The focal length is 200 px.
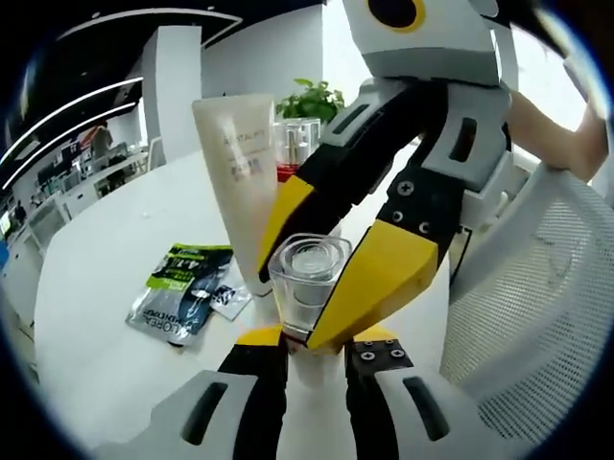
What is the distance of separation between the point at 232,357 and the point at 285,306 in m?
0.033

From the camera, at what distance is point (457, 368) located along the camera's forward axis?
0.120 meters

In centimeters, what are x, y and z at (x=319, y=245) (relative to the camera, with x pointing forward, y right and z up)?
(8.6, 0.4, -0.7)

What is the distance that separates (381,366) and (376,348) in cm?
1.3

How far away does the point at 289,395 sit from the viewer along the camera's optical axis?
0.120m

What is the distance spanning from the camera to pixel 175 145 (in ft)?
6.893

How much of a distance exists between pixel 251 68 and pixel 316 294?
10.923 feet

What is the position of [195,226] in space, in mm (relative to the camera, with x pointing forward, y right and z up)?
(322, -207, 6)

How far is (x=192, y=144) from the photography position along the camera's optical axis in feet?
7.697

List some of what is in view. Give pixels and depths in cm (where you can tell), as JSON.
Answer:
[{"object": "cream tube", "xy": [242, 182], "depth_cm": 11.6}, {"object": "green plant", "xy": [312, 98], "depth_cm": 83.7}, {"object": "dark-and-green sachet", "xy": [180, 295], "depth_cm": 19.0}, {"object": "clear square-capped bottle", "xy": [307, 283]}]

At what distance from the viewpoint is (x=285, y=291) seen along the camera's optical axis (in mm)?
78

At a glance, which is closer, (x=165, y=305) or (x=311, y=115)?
(x=165, y=305)

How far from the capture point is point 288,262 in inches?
3.12

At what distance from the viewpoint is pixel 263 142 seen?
0.400ft

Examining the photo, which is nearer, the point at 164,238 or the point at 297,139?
the point at 297,139

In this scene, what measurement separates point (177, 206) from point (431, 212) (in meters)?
0.487

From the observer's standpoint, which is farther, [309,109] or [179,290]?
[309,109]

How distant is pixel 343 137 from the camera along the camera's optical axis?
0.088 m
